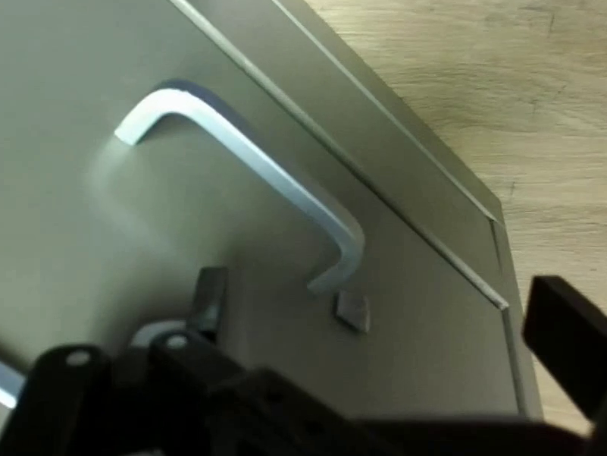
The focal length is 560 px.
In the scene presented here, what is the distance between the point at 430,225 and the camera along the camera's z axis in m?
0.322

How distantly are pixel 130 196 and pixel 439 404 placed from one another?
0.493ft

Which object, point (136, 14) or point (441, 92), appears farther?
point (441, 92)

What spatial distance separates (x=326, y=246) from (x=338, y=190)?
0.046m

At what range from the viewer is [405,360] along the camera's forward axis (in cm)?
23.4

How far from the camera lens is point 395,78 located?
39.5cm

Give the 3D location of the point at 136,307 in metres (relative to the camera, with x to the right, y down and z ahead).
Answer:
(-0.047, 0.022, 0.152)

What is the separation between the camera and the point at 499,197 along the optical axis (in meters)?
0.436

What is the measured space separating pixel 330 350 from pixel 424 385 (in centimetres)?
5.6

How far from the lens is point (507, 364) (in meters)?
0.298

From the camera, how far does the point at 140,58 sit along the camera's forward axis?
0.215 m

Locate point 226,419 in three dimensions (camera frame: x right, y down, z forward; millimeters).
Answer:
(-13, 32, 90)

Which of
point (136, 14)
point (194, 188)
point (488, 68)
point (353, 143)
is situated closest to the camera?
point (194, 188)

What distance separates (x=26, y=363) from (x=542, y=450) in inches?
4.20

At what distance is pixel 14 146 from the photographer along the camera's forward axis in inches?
5.96

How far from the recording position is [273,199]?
0.226m

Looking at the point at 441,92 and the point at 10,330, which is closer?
the point at 10,330

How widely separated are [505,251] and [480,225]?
26mm

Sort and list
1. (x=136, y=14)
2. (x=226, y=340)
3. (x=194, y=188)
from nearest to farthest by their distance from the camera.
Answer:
(x=226, y=340) < (x=194, y=188) < (x=136, y=14)

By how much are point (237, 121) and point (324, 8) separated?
226 millimetres

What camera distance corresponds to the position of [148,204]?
17.6 centimetres

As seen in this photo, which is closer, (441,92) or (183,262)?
(183,262)

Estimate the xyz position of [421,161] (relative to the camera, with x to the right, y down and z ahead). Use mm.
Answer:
(76, -43, 367)
